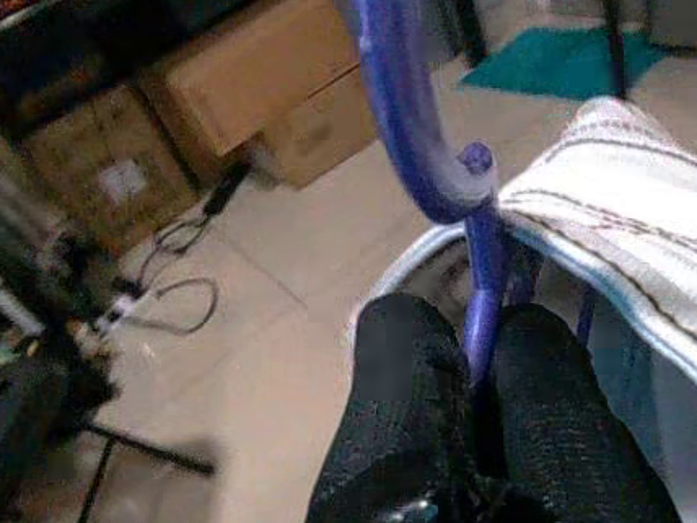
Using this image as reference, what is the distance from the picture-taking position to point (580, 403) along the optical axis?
6.6 cm

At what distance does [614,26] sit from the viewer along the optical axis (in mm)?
787

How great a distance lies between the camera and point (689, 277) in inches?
3.47

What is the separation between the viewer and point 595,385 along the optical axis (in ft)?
0.232

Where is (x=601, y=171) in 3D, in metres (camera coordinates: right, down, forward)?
(0.051, -0.018, 0.128)

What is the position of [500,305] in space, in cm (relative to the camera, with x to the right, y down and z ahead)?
(2.0, 0.6, 8.3)

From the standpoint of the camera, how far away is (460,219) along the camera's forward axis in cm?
6.9

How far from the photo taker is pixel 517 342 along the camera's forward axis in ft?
0.255

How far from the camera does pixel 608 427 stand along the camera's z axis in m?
0.064

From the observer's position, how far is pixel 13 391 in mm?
897

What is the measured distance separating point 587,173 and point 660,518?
3.35 inches

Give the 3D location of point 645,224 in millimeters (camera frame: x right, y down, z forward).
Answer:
(51, -7, 110)

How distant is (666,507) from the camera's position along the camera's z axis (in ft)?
0.194

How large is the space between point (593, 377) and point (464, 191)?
27 millimetres
